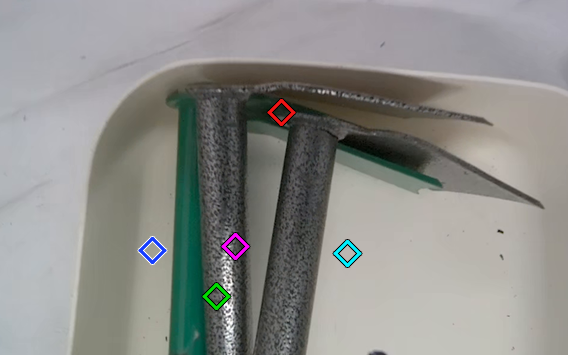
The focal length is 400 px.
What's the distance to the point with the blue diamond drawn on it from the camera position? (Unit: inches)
10 inches.
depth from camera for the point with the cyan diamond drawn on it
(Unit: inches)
10 inches.
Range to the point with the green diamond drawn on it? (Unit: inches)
7 inches.
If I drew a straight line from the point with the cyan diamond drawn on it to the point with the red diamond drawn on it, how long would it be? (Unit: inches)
4 inches.
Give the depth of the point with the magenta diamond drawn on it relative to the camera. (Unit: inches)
7 inches.
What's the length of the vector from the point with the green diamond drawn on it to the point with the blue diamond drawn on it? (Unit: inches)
3 inches.
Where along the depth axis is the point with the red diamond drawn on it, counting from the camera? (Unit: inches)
7 inches.
